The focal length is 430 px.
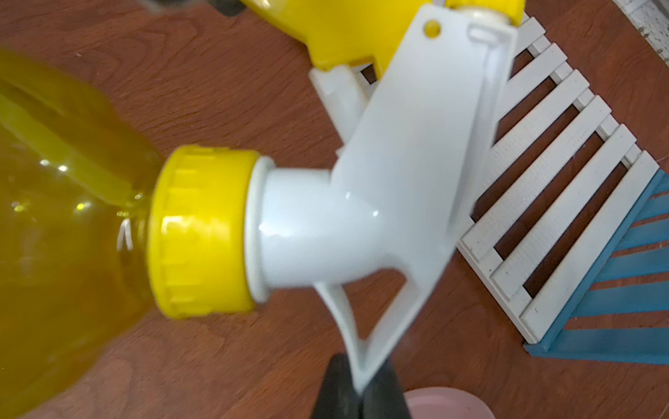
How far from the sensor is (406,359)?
11.82 inches

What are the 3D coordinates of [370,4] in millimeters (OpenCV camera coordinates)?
(8, -42, 87)

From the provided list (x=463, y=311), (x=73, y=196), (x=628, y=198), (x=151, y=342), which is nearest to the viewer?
(x=73, y=196)

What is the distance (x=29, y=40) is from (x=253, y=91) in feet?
0.484

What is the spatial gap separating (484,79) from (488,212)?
0.825 ft

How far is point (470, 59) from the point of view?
85mm

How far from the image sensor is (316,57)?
9.2 cm

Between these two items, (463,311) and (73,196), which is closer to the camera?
(73,196)

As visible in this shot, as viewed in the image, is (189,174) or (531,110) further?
(531,110)

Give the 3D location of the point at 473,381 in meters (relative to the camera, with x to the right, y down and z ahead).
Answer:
(0.096, 0.107, 0.308)

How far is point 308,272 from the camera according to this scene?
0.088 metres

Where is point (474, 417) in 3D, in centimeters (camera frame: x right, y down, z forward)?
(7.2, 9.5, 23.0)

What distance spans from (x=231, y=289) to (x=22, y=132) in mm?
46

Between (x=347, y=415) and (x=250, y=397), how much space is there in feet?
0.684

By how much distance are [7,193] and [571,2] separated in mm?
523

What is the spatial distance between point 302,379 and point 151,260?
0.713 feet

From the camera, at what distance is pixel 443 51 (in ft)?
0.276

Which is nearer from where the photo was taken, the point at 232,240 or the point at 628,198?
the point at 232,240

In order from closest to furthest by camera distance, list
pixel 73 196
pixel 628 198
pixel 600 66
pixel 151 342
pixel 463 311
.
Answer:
1. pixel 73 196
2. pixel 151 342
3. pixel 463 311
4. pixel 628 198
5. pixel 600 66

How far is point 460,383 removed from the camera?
0.305m

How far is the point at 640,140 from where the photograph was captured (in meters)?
0.406

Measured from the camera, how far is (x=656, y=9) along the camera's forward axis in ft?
1.486

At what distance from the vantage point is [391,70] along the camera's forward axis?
8.4 centimetres
